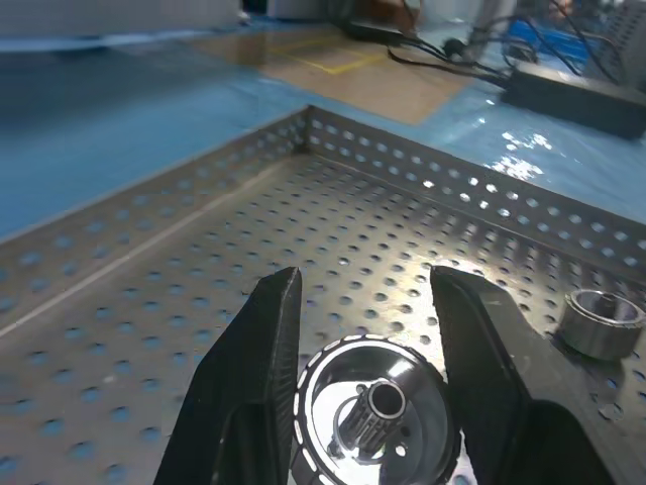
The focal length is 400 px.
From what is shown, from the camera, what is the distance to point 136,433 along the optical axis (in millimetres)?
139

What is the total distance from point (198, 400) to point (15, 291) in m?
0.14

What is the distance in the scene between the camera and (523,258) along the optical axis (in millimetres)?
269

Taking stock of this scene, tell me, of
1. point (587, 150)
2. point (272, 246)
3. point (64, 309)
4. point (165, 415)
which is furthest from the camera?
point (587, 150)

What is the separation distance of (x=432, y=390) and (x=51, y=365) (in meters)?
0.14

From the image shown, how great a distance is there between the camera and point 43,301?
168 mm

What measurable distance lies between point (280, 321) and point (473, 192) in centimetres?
25.7

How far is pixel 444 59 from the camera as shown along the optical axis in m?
0.74

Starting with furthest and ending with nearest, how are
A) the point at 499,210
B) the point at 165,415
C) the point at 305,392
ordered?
1. the point at 499,210
2. the point at 165,415
3. the point at 305,392

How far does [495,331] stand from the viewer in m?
0.07

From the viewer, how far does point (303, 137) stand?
33.4 centimetres

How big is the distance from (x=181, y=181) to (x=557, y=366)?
0.657 feet

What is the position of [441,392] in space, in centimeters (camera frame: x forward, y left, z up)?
(8.9, -2.7, -3.3)

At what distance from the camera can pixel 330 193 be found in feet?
0.96

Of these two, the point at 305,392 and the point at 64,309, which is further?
the point at 64,309

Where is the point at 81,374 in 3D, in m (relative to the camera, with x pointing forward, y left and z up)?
(0.151, 0.093, -0.049)

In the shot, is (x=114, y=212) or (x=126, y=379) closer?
(x=126, y=379)

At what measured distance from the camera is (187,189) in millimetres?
224

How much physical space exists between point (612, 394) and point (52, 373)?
0.25 m

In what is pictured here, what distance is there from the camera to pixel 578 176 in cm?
40.5

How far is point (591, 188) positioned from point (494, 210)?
168 millimetres

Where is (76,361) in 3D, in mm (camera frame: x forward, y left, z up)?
(155, 97, -45)

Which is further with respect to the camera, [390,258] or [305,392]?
[390,258]
